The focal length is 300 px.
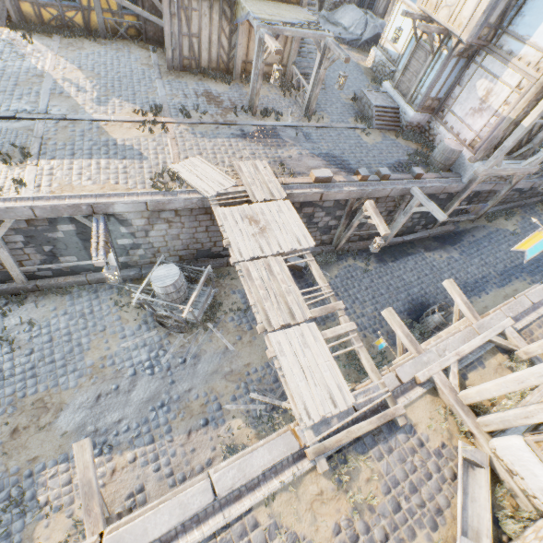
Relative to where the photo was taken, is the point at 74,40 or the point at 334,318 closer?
the point at 334,318

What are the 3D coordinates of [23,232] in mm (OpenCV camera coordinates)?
(-7169, -1115, 8441)

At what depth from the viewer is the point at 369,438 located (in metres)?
6.24

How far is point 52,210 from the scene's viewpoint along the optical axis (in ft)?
26.4

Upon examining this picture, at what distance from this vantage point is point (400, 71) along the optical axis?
14766mm

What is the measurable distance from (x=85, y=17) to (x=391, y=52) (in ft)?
53.7

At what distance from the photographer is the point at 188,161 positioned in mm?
10026

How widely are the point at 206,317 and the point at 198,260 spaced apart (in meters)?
2.45

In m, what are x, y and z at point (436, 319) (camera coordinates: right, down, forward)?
(6.40, 1.86, 11.52)

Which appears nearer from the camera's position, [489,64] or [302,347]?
[302,347]

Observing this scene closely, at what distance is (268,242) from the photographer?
848 cm

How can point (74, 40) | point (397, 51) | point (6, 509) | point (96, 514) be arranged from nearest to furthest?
1. point (96, 514)
2. point (6, 509)
3. point (74, 40)
4. point (397, 51)

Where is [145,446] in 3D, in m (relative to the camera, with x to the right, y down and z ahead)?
(-3.46, 4.79, 8.04)

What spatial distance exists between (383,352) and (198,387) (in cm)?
670

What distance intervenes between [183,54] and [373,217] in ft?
37.2

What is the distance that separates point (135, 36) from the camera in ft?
48.2

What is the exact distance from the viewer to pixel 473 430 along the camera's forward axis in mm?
6551

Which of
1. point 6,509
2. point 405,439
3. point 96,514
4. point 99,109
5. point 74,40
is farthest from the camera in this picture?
point 74,40

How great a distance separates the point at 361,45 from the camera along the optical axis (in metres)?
21.0

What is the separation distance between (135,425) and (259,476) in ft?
15.3

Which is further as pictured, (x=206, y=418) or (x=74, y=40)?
(x=74, y=40)

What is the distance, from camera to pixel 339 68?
18.2 meters

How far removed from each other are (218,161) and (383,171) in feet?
21.1
